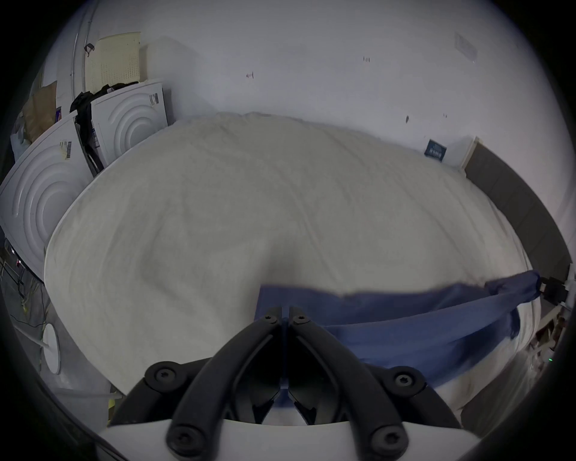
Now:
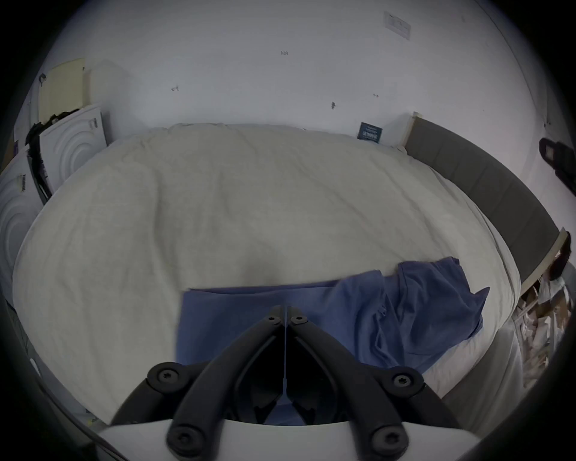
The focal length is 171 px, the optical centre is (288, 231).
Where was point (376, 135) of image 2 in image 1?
[440, 154]
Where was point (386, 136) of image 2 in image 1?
[448, 156]
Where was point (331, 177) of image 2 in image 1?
[426, 203]
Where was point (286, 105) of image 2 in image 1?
[364, 111]
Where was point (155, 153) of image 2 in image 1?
[249, 141]
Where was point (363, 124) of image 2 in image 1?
[430, 142]
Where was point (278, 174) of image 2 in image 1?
[391, 194]
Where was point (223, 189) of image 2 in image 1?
[355, 202]
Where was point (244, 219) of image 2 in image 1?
[386, 239]
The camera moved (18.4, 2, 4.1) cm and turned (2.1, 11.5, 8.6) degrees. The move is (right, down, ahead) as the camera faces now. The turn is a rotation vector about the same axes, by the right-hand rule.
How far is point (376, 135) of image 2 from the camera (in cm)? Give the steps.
In image 1: (440, 154)
Lens distortion: too large to triangulate
Estimated depth ≈ 97.8 cm
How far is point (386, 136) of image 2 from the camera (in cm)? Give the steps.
In image 1: (448, 156)
Lens distortion: too large to triangulate
Estimated depth ≈ 98.0 cm
